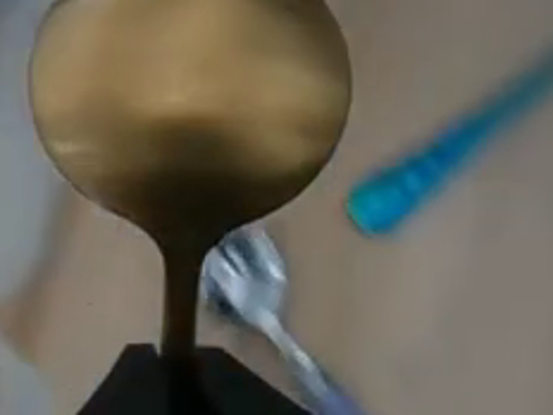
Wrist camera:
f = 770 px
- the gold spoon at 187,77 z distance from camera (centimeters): 9.7
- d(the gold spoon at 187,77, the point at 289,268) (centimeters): 19.1
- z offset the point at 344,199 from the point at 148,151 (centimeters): 19.6
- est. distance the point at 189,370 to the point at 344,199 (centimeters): 20.2
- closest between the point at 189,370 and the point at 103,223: point at 189,370
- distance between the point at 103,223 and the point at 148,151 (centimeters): 20.0
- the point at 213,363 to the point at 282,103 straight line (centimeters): 3.4
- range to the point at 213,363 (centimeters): 9.8
